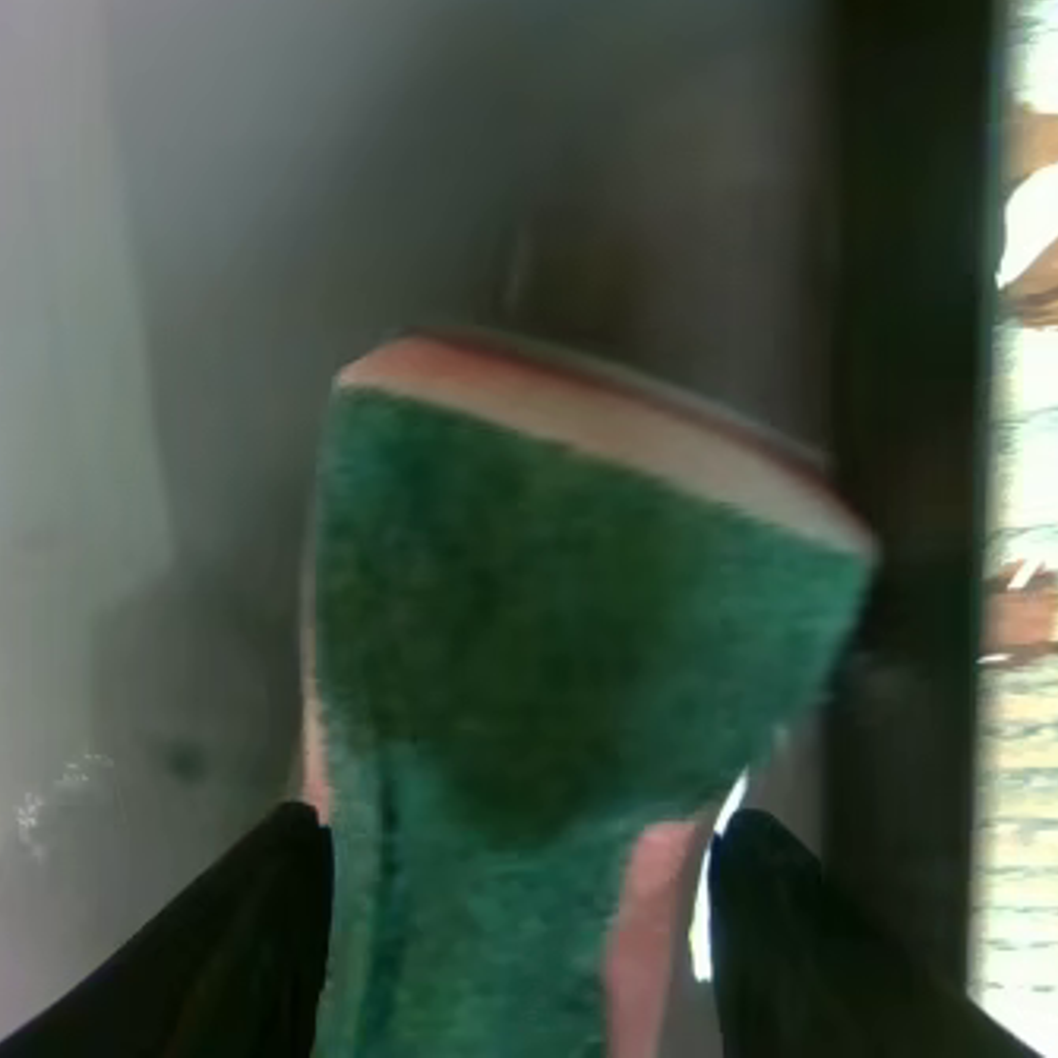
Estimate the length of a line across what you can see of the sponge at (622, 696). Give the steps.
Real span ≈ 4.4 cm
Endpoints: (317, 696), (816, 696)
Apparent span = 816 - 317 = 499 px
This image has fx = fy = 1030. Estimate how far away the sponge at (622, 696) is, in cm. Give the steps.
Distance from the camera = focal length × real span / apparent span = 1030 × 4.4 / 499 = 9.1 cm
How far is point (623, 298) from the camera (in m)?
0.117
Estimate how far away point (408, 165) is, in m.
0.120
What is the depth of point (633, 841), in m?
0.091
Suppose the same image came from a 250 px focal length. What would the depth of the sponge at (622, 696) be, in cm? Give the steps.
Distance from the camera = focal length × real span / apparent span = 250 × 4.4 / 499 = 2.2 cm
